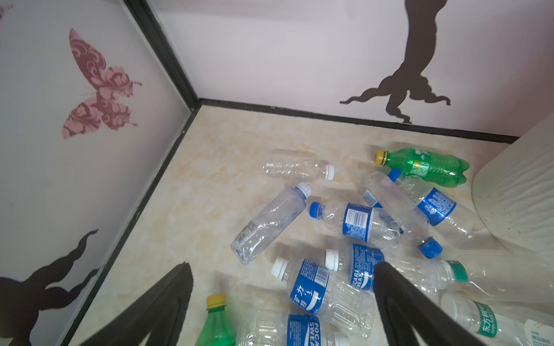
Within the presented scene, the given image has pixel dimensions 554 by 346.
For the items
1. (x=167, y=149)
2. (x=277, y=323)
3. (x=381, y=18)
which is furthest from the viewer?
(x=167, y=149)

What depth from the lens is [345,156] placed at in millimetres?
471

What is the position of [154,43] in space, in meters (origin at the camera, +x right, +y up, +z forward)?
(-0.306, 0.275, 0.470)

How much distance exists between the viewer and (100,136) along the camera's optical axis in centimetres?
40.0

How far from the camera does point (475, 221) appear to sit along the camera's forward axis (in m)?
0.33

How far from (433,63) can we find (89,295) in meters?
0.86

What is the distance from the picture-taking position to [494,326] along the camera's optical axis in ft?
0.88

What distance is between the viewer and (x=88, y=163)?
0.39 meters

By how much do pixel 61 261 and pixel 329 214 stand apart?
51.4cm

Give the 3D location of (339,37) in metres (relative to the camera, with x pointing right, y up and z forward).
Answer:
(0.125, 0.250, 0.406)

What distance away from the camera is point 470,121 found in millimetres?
487

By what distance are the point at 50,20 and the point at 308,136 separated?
50.3 centimetres

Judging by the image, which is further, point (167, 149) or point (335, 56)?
point (167, 149)

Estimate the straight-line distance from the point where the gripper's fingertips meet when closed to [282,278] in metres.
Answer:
0.26

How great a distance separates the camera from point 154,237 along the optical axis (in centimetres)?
41.3

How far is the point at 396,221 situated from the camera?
0.34m

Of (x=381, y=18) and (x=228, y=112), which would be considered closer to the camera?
(x=381, y=18)

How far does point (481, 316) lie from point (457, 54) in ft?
1.41

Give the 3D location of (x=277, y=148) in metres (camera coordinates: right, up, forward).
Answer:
(-0.006, 0.038, 0.498)

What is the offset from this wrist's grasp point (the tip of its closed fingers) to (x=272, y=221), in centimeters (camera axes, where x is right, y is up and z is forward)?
(-1.3, -4.8, 26.7)

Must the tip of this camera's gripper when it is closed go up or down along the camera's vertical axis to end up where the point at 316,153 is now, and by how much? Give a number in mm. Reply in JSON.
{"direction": "up", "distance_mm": 77}

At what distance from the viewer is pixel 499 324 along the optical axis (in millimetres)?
268

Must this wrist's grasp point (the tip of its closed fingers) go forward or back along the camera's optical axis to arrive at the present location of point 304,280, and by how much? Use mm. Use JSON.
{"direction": "forward", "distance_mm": 205}

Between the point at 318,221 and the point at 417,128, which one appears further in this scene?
the point at 417,128

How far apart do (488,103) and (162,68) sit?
2.647 ft

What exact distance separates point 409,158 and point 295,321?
0.35m

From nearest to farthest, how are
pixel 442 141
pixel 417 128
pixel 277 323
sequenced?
pixel 277 323 < pixel 442 141 < pixel 417 128
